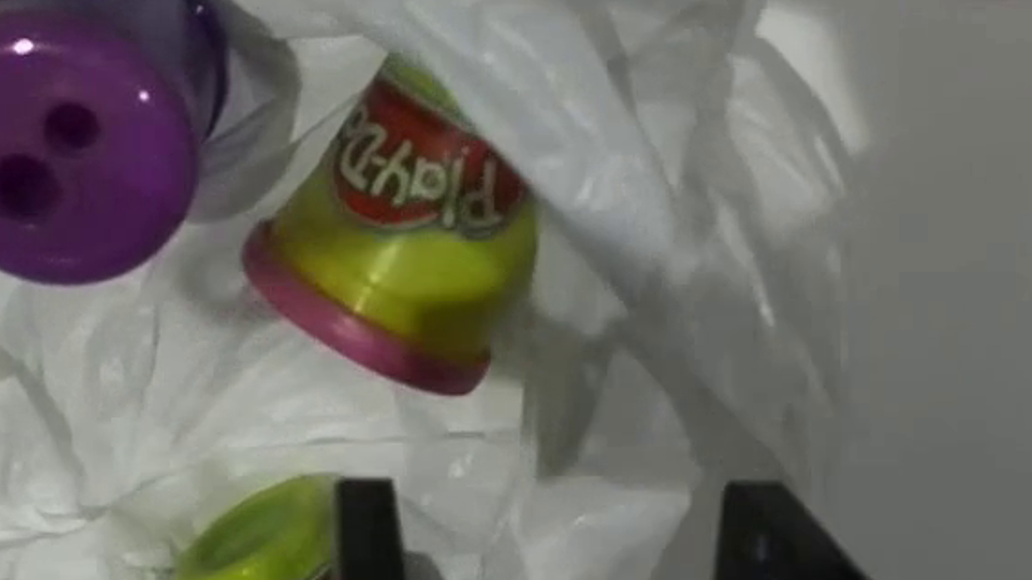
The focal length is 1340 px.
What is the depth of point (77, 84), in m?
0.199
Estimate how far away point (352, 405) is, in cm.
28.6
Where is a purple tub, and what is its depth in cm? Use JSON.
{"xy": [79, 176], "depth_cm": 20.7}
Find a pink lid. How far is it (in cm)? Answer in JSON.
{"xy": [360, 331], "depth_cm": 23.0}
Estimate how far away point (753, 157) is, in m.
0.261
